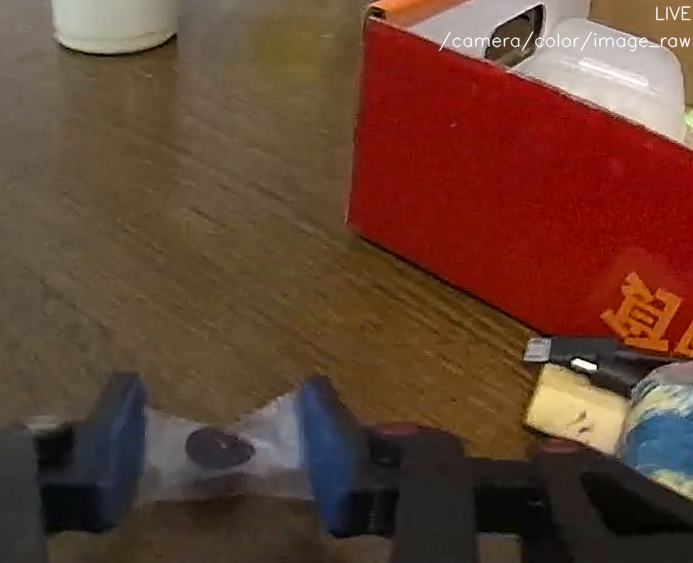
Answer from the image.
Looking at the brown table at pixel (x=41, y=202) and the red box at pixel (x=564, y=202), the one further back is the brown table.
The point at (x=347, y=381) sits nineteen centimetres from the camera.
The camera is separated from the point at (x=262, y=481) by fifteen centimetres.
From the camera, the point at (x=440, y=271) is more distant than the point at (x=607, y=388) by four centimetres.
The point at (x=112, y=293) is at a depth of twenty centimetres.
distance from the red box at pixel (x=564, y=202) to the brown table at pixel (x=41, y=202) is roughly seventeen centimetres
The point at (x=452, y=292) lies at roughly twenty-two centimetres from the camera.
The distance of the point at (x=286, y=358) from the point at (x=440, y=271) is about six centimetres.
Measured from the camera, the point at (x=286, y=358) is nineteen centimetres away.
